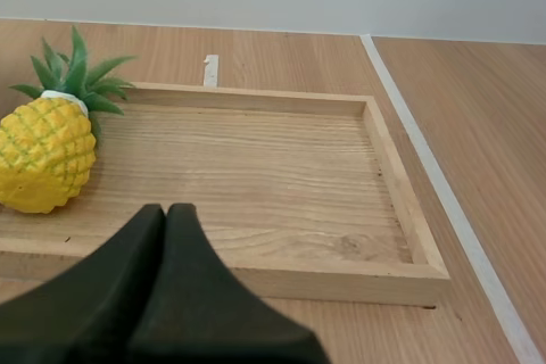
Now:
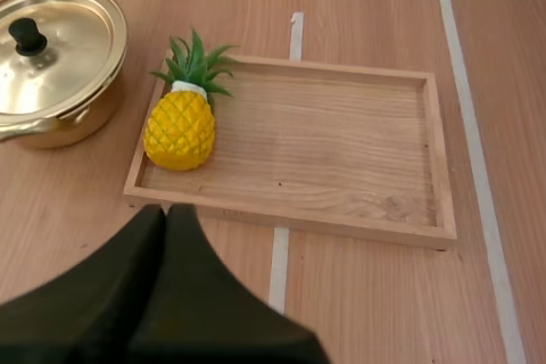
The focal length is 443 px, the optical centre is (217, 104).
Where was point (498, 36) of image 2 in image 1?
[431, 75]
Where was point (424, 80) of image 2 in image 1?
[364, 103]
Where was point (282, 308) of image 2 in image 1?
out of view
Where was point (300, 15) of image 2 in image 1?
[215, 57]
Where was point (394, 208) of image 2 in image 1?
[352, 251]
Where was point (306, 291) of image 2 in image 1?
out of view
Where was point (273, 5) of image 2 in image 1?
[184, 48]
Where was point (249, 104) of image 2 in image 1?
[149, 136]
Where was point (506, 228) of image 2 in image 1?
[505, 270]
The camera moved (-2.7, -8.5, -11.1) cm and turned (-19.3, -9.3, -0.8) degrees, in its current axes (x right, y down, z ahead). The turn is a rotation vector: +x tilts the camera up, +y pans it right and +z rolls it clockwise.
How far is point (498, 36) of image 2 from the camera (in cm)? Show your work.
Same point in image 1: (431, 75)
Lens distortion: small
With the camera's turn undone = (431, 75) rotated by (19.3, 9.3, 0.8) degrees = (555, -93)
Parallax in y = -93 − 36 = -129 px
Pixels from centre = -93 − 104 = -197 px
Depth = (focal length × move down − pixels from centre × move ahead) ÷ parallax = (443 × (-8.5) − (-197) × (-11.1)) ÷ (-129) = (-3765.5 − 2186.7) ÷ (-129) = -5952.2 ÷ (-129) = 46.1 cm
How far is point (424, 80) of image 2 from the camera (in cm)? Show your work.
Same point in image 1: (364, 103)
Lens distortion: small
With the camera's turn undone = (364, 103) rotated by (19.3, 9.3, 0.8) degrees = (463, -56)
Parallax in y = -56 − 80 = -136 px
Pixels from centre = -56 − 104 = -160 px
Depth = (focal length × move down − pixels from centre × move ahead) ÷ parallax = (443 × (-8.5) − (-160) × (-11.1)) ÷ (-136) = (-3765.5 − 1776) ÷ (-136) = -5541.5 ÷ (-136) = 40.7 cm
